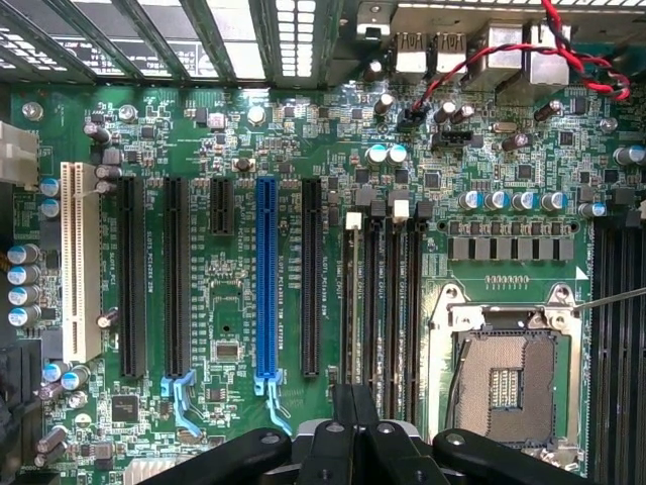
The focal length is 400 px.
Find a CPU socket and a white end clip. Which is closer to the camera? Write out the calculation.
CPU socket: at (510, 380), depth ≈ 19.6 cm
White end clip: at (353, 219), depth ≈ 17.1 cm
Compare the depths: 17.1 < 19.6
Answer: white end clip
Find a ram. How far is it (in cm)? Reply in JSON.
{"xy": [349, 303], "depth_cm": 19.1}
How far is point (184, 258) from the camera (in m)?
0.185
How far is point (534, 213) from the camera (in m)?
0.195
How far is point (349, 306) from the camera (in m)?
0.191
